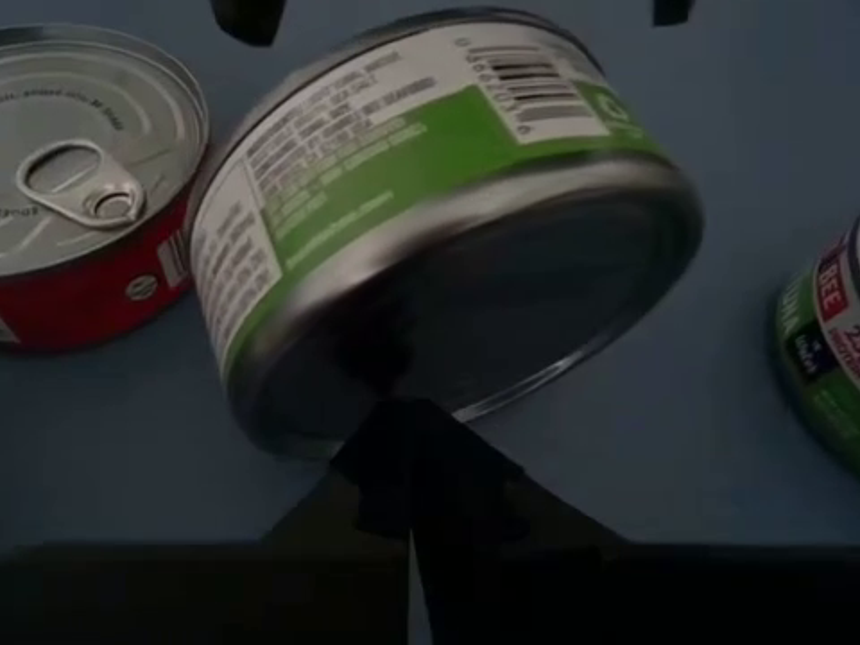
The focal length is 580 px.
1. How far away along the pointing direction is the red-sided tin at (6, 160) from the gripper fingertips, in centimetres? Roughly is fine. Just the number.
4
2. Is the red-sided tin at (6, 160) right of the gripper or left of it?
left
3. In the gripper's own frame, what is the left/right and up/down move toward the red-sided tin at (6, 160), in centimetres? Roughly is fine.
9 left; 5 up
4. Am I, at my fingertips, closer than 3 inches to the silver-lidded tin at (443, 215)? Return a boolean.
true
